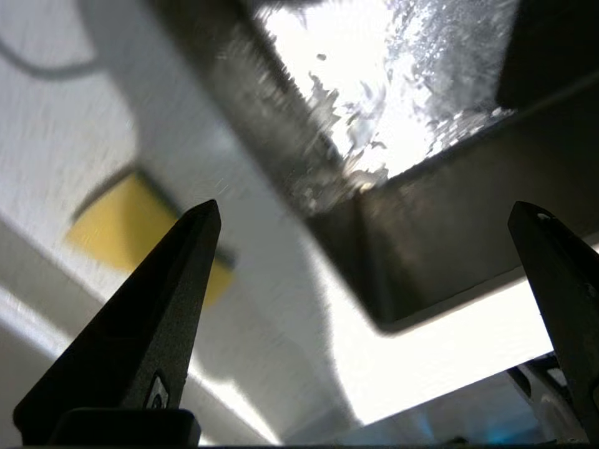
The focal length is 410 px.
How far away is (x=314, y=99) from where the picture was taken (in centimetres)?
45.6

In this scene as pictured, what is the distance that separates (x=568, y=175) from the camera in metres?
0.35

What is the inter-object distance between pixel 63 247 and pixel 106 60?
0.13 metres

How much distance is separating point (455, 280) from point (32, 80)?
0.32 metres

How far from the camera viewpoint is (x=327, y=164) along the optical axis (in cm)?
48.9

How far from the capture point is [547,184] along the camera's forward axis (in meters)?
0.35

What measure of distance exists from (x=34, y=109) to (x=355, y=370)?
29.8 centimetres

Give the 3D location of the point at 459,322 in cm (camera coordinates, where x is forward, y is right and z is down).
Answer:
(32.2, 13.2, 8.1)

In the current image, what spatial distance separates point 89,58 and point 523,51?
0.41 m

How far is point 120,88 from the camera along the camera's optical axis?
24.2 centimetres

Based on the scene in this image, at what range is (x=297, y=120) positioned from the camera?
1.545ft

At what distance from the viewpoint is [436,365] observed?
13.70 inches

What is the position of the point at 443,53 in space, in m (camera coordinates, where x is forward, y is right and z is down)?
(0.422, 0.155, -0.182)

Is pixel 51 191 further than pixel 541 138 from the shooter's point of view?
No

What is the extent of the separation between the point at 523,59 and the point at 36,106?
1.452 ft

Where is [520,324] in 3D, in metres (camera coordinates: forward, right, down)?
(0.326, 0.187, 0.085)

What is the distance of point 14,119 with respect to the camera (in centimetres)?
25.2

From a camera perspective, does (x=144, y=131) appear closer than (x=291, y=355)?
Yes

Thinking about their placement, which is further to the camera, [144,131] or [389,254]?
[389,254]

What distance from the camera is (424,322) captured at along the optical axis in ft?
1.06

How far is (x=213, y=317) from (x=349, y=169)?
24.5 cm
